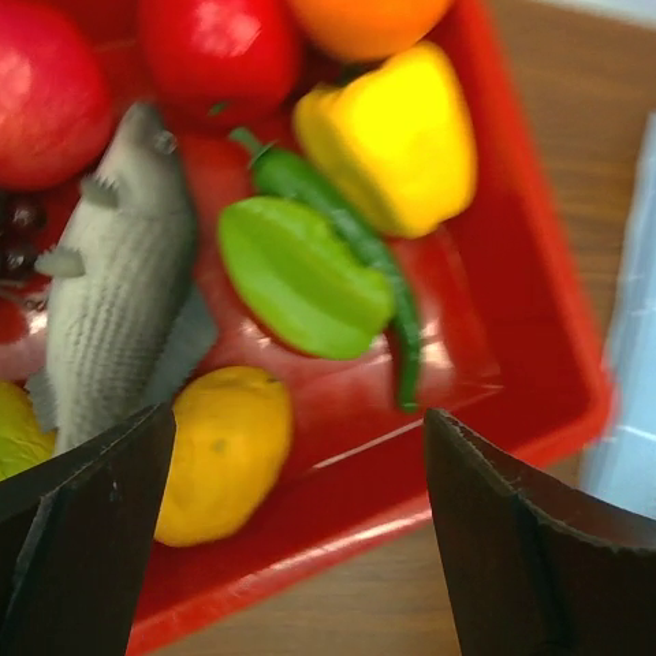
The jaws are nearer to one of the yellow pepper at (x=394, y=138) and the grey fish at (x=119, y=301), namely the grey fish.
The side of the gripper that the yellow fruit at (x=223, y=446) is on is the left.
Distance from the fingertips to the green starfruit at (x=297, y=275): 11.2 centimeters.
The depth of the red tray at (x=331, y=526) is 23.3 centimeters.
